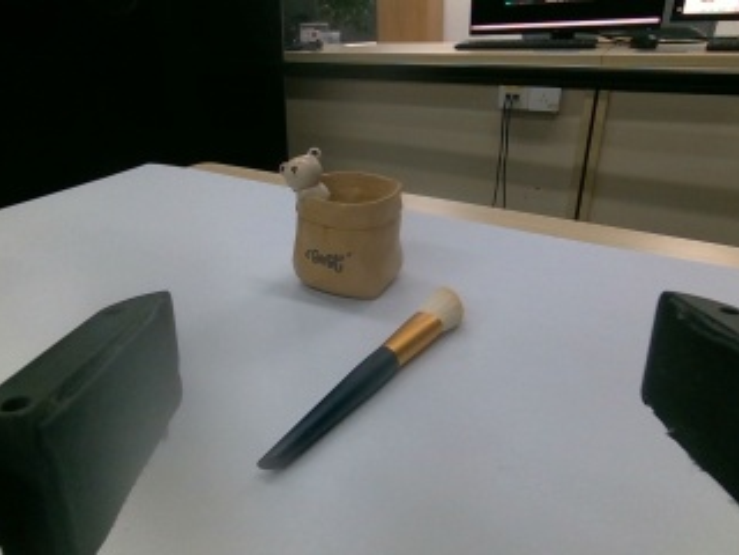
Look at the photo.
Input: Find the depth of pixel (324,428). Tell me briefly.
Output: About 25.3 centimeters.
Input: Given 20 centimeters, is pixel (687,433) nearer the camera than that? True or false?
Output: True
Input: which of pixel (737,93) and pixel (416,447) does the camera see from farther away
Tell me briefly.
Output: Pixel (737,93), I'd say.
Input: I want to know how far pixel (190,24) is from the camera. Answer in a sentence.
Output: It's 139.9 centimeters away.
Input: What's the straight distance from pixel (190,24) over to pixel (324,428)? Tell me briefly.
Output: 147.2 centimeters or so.
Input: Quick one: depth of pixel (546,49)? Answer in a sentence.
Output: The camera is 153.8 centimeters from pixel (546,49).
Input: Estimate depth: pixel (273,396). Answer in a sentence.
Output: That's 28.3 centimeters.
